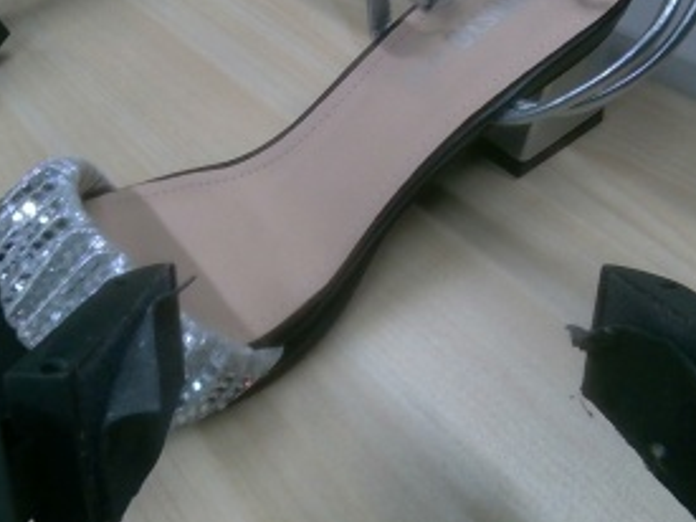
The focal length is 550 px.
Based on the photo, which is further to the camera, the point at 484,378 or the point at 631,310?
the point at 484,378

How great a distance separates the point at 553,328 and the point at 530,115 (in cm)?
6.1

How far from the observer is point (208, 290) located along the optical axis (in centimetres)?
16.7

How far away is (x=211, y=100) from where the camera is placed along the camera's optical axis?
0.751ft

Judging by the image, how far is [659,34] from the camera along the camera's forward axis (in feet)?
0.484

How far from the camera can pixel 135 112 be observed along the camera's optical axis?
9.01 inches

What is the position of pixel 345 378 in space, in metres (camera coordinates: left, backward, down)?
(0.001, -0.156, 0.033)

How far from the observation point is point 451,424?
0.147m

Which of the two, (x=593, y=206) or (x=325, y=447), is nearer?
(x=325, y=447)

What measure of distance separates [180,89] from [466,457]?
0.186 meters

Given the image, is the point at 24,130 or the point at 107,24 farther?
the point at 107,24

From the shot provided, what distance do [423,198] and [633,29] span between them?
0.120 meters

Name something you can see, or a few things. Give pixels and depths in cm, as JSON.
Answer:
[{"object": "glitter strap", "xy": [49, 264], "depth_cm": 13.5}]

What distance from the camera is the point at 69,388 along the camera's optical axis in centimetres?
6.2

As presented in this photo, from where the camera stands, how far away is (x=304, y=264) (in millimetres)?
168

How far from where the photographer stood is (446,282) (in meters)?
0.171

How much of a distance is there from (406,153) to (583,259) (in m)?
0.064

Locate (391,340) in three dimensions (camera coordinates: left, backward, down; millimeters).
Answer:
(-12, -162, 23)
